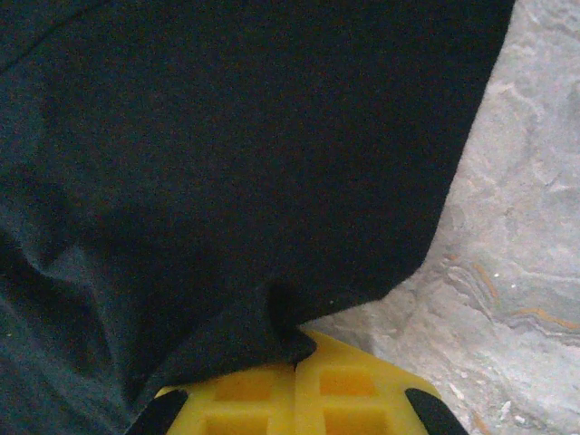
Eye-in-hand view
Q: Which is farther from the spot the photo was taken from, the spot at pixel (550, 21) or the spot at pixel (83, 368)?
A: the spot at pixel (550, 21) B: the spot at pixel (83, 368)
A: B
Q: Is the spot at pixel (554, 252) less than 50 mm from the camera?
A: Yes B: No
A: B
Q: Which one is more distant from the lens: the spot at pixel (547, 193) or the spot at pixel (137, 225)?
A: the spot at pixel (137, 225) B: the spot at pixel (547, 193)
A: A
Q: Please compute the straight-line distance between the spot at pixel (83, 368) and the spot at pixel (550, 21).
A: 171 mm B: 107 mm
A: A
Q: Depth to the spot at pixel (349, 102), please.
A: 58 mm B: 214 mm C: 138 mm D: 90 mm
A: D
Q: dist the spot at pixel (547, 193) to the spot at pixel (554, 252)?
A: 15 mm.
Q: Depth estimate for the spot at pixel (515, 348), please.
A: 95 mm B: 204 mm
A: A
